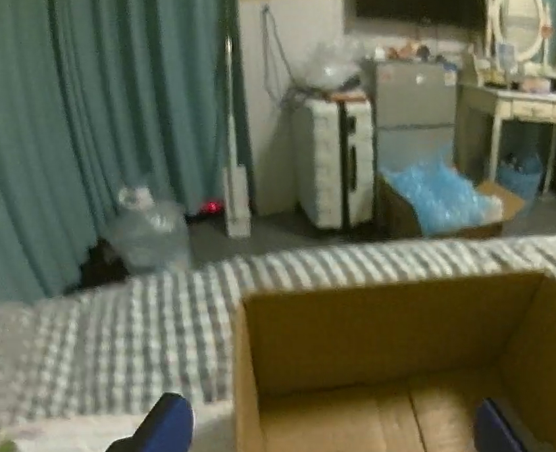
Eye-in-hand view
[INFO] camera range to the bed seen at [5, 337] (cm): 40.9
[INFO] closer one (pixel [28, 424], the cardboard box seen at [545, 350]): cardboard box seen at [545, 350]
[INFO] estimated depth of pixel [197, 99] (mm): 1977
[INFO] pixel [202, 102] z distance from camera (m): 1.987
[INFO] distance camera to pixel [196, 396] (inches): 12.6
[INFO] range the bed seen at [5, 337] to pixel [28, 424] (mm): 170
